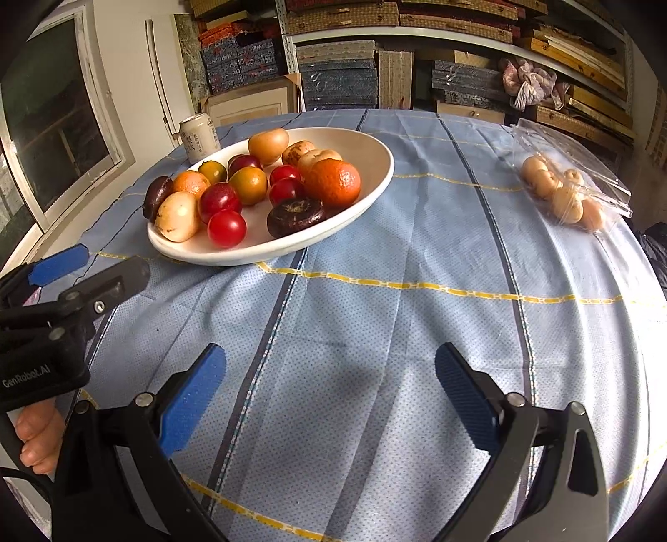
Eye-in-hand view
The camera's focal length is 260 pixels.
- How far back from the spot at (539, 263) is the spot at (317, 101) along the optical axis? Answer in centimeters. Format: JSON
- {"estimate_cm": 96.6}
- Distance of the spot at (186, 336) from the lens? Answer in centimeters. Format: JSON
- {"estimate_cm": 15.6}
- Need depth of the spot at (290, 244) from the camera. Answer in centimeters. Format: JSON
- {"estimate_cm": 15.4}
- What depth would a depth sensor at the camera report for the spot at (260, 280)? Answer in centimeters. Format: JSON
- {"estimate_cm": 18.2}
